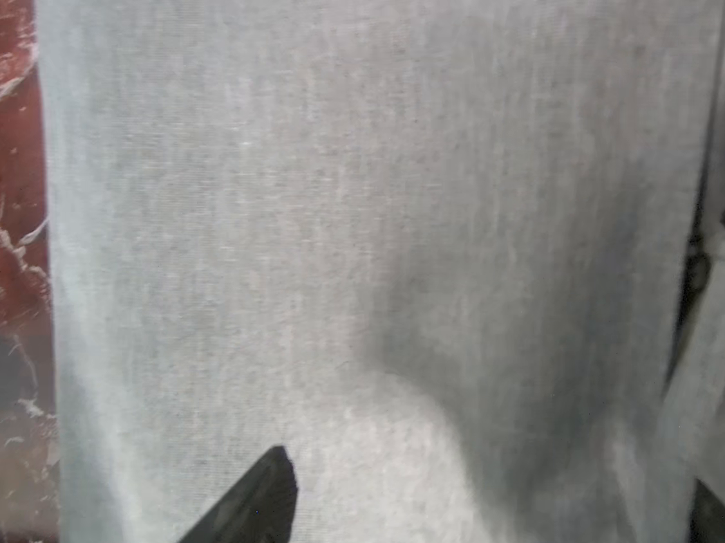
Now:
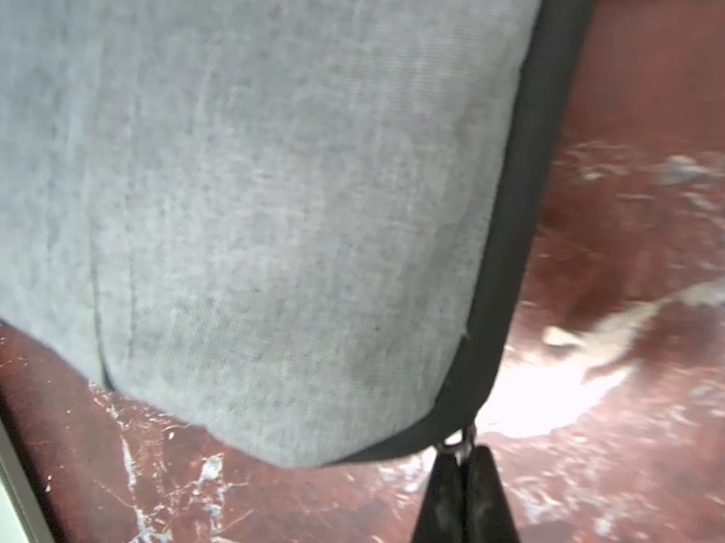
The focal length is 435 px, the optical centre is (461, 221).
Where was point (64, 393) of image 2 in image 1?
out of view
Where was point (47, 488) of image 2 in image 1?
out of view
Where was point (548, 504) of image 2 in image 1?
out of view
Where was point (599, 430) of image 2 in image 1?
out of view
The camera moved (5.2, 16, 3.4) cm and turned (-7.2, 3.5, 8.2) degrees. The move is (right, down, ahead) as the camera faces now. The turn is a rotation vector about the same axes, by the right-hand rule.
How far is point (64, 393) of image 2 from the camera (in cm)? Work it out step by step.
Same point in image 1: out of view, so can't triangulate
Depth by eye ~ 19.0 cm
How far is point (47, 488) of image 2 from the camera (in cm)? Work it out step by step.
Same point in image 1: out of view, so can't triangulate
Depth by eye ~ 20.5 cm
